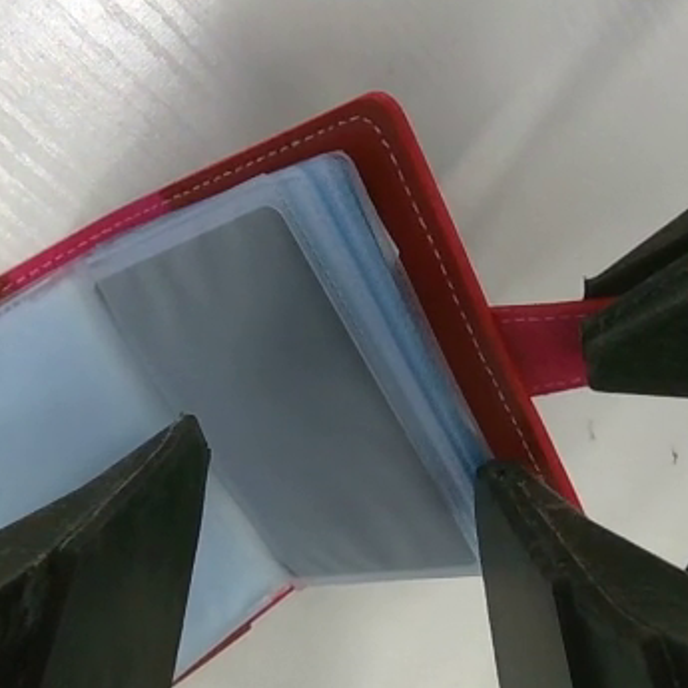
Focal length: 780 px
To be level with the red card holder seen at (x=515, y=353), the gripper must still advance 1 centimeter.
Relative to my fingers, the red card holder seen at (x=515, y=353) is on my right.
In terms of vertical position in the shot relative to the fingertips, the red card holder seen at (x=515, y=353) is further up.
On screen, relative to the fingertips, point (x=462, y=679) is lower.
